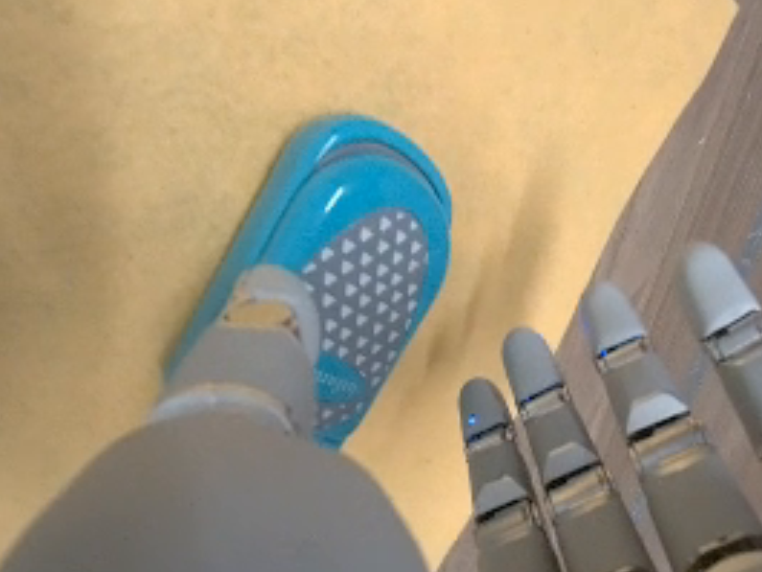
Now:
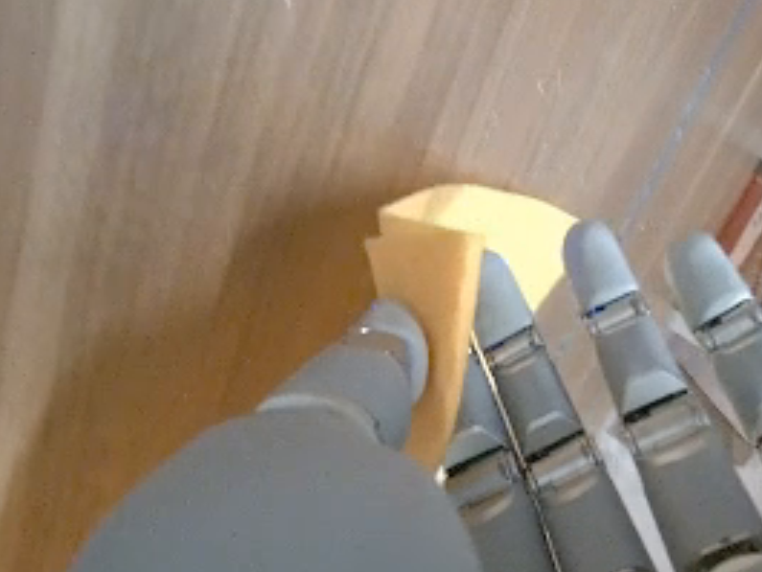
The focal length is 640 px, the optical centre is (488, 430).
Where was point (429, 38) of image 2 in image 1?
out of view
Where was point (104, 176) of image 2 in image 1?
out of view
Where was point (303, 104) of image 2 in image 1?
out of view
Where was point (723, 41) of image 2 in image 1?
out of view
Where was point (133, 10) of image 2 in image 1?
out of view
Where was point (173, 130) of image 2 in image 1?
out of view
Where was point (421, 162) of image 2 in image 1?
out of view
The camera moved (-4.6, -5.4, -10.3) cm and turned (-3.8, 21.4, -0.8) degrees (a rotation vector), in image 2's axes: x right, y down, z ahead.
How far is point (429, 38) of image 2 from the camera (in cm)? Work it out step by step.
Match in image 1: out of view, so can't triangulate
Depth: about 19.2 cm
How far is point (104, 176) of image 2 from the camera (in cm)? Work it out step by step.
Match in image 1: out of view, so can't triangulate
Depth: about 13.9 cm
